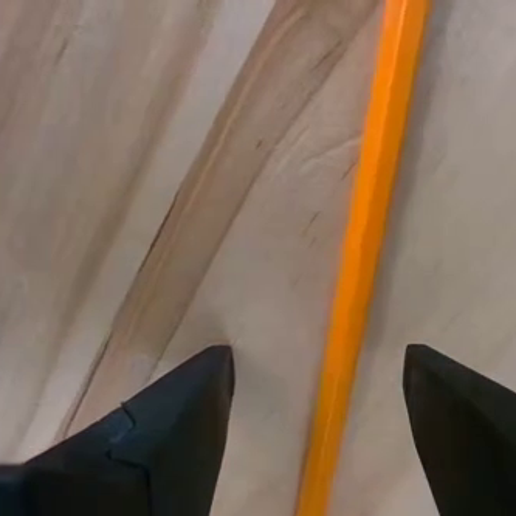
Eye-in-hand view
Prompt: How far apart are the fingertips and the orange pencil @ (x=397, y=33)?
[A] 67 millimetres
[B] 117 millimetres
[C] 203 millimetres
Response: A

